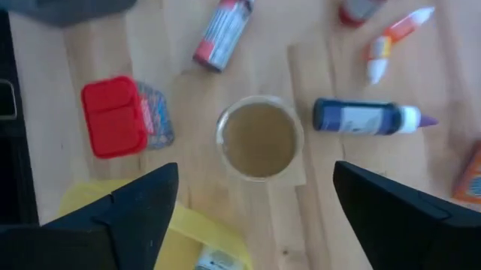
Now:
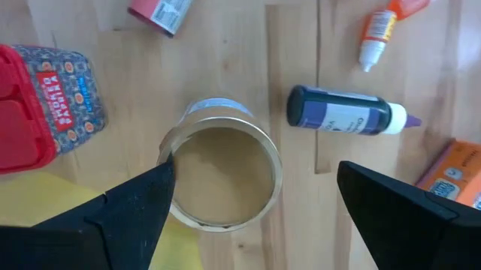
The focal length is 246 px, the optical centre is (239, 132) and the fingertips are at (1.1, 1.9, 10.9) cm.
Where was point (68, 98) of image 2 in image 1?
[152, 116]
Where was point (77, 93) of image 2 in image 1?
[157, 115]
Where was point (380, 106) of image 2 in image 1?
[391, 108]
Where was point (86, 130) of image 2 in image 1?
[161, 140]
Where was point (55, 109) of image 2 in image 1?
[146, 120]
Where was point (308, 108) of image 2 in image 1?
[327, 113]
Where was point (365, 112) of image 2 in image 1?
[377, 113]
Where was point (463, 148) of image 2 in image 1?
out of view
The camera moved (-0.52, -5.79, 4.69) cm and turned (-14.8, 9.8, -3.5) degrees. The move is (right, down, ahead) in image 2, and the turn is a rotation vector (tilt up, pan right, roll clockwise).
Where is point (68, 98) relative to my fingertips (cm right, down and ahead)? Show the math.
In image 1: (152, 116)
Lens distortion: small
Without the rotation = (152, 116) rotated by (14.8, -9.8, 3.5) degrees = (97, 38)
Disparity in y = 38 - 98 = -60 px
Pixels from centre = 38 - 132 = -94 px
Depth = (focal length × move down - pixels from centre × move ahead) / disparity = (246 × (-5.79) - (-94) × 4.69) / (-60) = (-1424.34 - (-440.86)) / (-60) = -983.48 / (-60) = 16.4 cm
Right of the camera ≈ -11.6 cm
Down from the camera ≈ -2.3 cm
Offset = (right, down, depth) - fingertips = (-11.6, -2.3, 16.4) - (1.1, 1.9, 10.9) = (-12.7, -4.2, 5.5) cm
Between the fingers? no
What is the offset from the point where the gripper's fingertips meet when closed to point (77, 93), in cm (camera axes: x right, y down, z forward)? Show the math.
In image 1: (157, 115)
Lens distortion: small
Without the rotation = (157, 115) rotated by (14.8, -9.8, 3.5) degrees = (104, 37)
Disparity in y = 37 - 93 = -56 px
Pixels from centre = 37 - 132 = -95 px
Depth = (focal length × move down - pixels from centre × move ahead) / disparity = (246 × (-5.79) - (-95) × 4.69) / (-56) = (-1424.34 - (-445.55)) / (-56) = -978.79 / (-56) = 17.5 cm
Right of the camera = (x - centre x) × depth / focal length = (77 - 239) × 17.5 / 246 = -11.5 cm
Down from the camera = (y - centre y) × depth / focal length = (93 - 132) × 17.5 / 246 = -2.8 cm
Offset = (right, down, depth) - fingertips = (-11.5, -2.8, 17.5) - (1.1, 1.9, 10.9) = (-12.6, -4.7, 6.6) cm
Between the fingers? no
